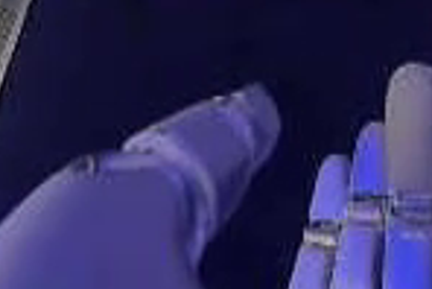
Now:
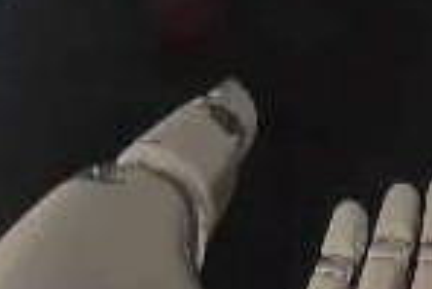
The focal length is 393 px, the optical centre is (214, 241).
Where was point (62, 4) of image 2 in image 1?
[96, 30]
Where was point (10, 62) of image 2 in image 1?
[43, 85]
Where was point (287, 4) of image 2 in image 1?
[326, 59]
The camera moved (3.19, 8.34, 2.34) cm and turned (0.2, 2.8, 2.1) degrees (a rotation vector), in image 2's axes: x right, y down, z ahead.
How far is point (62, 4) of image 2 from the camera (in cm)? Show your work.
Same point in image 1: (96, 30)
Lens distortion: too large to triangulate
Depth by eye ≈ 108.6 cm
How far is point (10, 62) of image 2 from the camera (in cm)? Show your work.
Same point in image 1: (43, 85)
Lens distortion: too large to triangulate
Depth by eye ≈ 113.5 cm
